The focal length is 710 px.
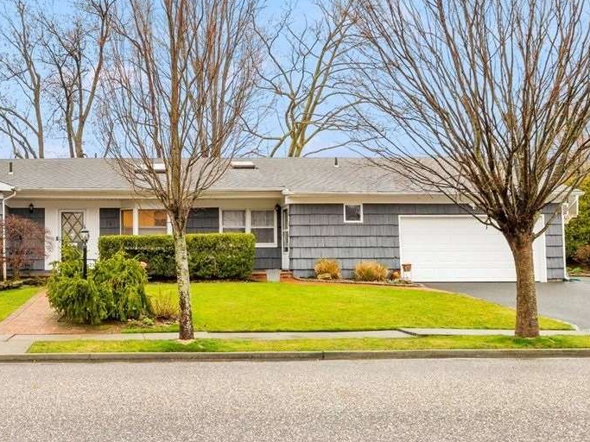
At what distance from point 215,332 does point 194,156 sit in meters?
3.30

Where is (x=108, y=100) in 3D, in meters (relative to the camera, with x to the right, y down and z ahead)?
(-3.21, -2.06, 11.83)

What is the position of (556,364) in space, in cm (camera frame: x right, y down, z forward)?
(333, 192, 1040)

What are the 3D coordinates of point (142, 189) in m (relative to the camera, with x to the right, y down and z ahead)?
(-2.76, -0.56, 12.41)

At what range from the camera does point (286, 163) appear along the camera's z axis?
2639 cm

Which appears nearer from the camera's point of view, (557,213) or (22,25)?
(557,213)

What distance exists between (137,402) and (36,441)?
66.7 inches

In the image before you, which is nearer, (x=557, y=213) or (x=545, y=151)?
(x=545, y=151)

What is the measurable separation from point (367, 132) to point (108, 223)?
12.1 m

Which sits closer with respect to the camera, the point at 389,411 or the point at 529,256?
the point at 389,411

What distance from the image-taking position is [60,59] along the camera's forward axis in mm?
32859

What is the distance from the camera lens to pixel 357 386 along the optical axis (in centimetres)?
798

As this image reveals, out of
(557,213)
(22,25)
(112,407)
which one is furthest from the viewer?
(22,25)

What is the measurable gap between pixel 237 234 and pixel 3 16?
61.5 feet

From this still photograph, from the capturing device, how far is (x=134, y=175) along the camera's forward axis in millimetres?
12603

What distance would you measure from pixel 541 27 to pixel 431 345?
16.9ft

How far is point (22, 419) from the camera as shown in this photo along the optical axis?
5820mm

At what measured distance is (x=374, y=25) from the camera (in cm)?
1225

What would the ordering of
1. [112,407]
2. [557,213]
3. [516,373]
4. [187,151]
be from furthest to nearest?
1. [557,213]
2. [187,151]
3. [516,373]
4. [112,407]

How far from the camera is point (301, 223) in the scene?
22.7m

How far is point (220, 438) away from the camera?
5.46 metres

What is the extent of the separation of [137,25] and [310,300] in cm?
782

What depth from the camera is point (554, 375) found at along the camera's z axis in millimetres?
9177
